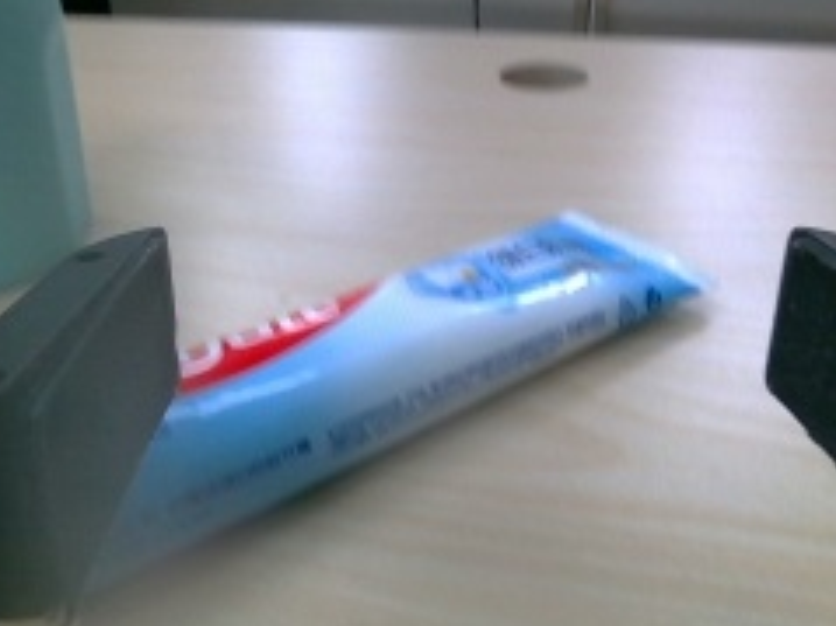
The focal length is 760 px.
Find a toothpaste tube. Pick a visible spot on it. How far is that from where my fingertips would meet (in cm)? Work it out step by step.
Where the fingertips would meet: pixel (465, 263), depth ~ 11.2 cm
Toothpaste tube: pixel (320, 386), depth ~ 16.2 cm
Forward = object depth - fingertip depth = 16.2 - 11.2 = 5.0 cm
Right of the fingertips ~ -2.7 cm
Down from the fingertips ~ 2.9 cm
Total distance = sqrt(forward**2 + right**2 + down**2) = sqrt(5.0**2 + (-2.7)**2 + 2.9**2) = 6.4 cm
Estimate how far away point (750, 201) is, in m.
0.283
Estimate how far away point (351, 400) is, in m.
0.164
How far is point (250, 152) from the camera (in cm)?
34.9
